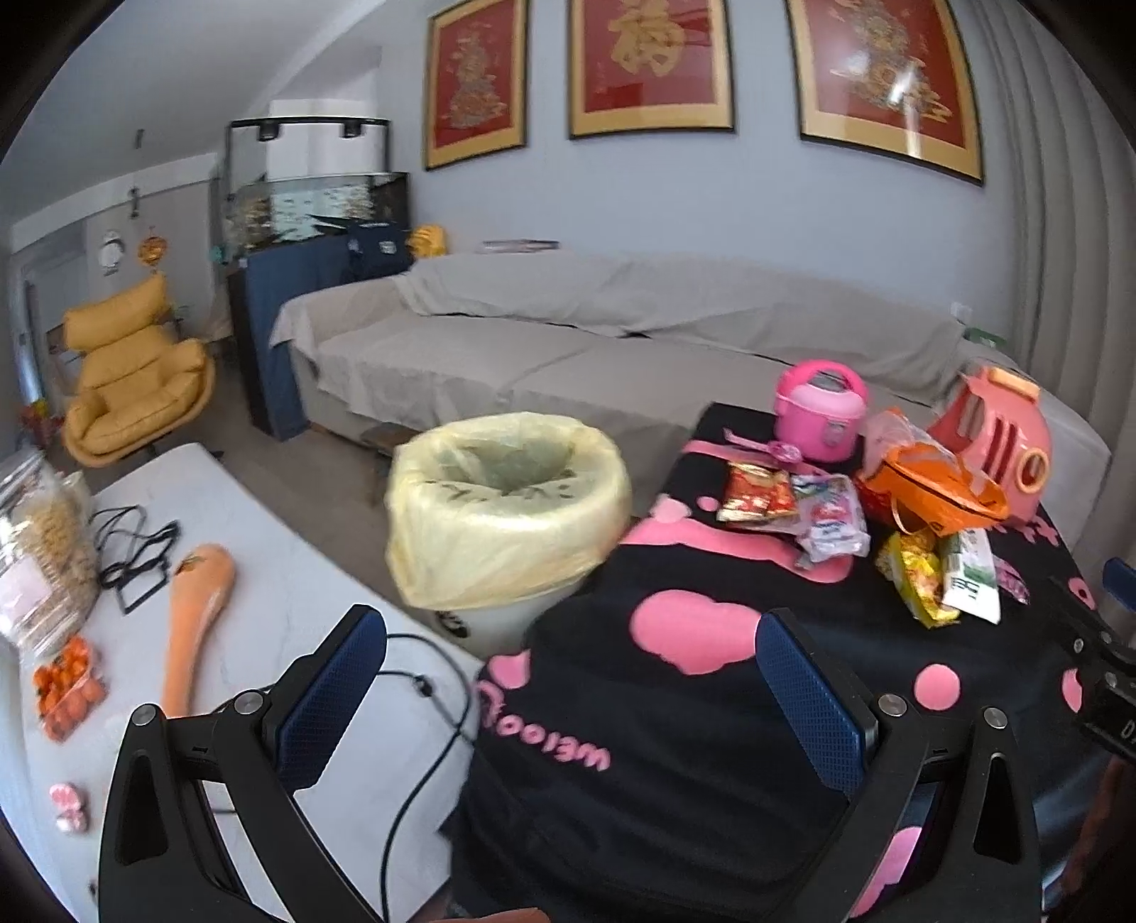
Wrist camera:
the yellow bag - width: 23.2 centimeters.
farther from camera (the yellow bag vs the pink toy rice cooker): The pink toy rice cooker.
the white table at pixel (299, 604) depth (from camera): 41.4 centimeters.
